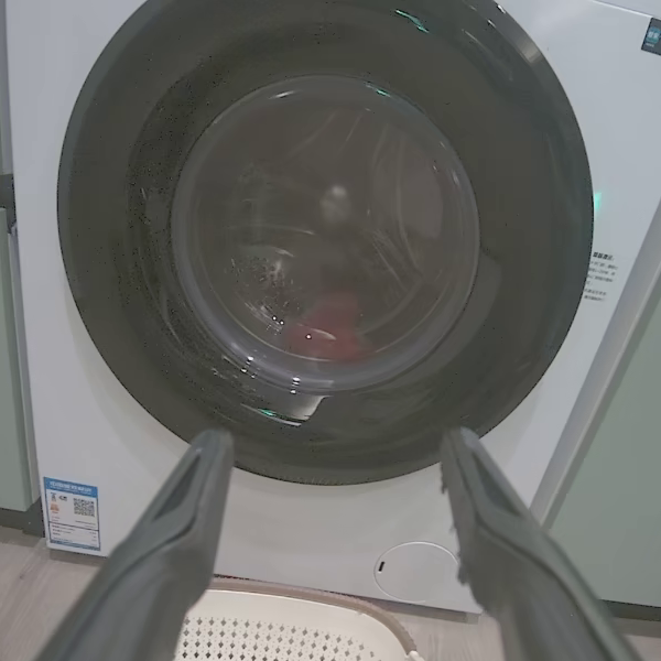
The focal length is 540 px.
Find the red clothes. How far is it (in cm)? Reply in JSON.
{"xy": [333, 324], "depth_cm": 59.2}
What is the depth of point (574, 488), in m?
0.66
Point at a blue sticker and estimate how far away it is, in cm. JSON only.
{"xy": [71, 515], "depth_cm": 69.0}
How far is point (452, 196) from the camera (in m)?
0.51
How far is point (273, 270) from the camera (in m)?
0.57
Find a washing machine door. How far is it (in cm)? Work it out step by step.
Pixel: (123, 221)
Edge pixels: (61, 242), (588, 242)
Apparent size = 588 − 61 = 527 px
Real size ≈ 48.6 cm
Distance = focal length × real size ÷ apparent size = 540 × 48.6 ÷ 527 = 49.8 cm
